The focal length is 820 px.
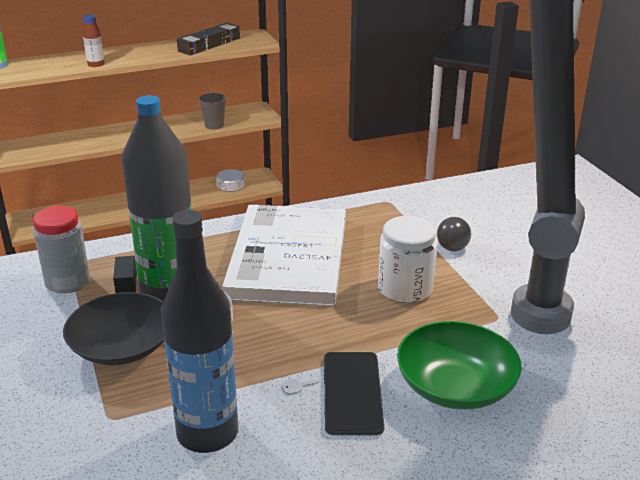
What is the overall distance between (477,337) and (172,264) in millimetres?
437

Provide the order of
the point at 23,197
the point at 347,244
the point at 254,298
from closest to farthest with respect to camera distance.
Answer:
the point at 254,298, the point at 347,244, the point at 23,197

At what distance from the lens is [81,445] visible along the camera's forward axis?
0.98 m

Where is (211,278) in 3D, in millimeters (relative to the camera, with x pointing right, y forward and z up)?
(-116, 882, -41)

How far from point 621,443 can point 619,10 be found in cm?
82.3

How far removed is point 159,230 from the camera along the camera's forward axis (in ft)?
3.73

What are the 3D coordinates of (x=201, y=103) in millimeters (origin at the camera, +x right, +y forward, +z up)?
(-322, 2240, 371)

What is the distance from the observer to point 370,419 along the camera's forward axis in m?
1.01

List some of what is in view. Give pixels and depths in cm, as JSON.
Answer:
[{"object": "bowl", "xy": [115, 328], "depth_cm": 116.5}, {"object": "book", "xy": [287, 255], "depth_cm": 129.0}]

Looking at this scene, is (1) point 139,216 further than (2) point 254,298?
No

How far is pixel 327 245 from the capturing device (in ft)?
4.32

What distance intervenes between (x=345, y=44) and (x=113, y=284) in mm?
3217

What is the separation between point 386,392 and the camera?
106.2cm

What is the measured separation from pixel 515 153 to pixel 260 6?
4.326 feet

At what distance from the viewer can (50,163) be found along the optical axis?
212.4cm

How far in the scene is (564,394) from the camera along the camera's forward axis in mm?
1060

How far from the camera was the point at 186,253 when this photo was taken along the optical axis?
2.792ft

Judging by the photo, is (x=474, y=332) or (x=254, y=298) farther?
(x=254, y=298)
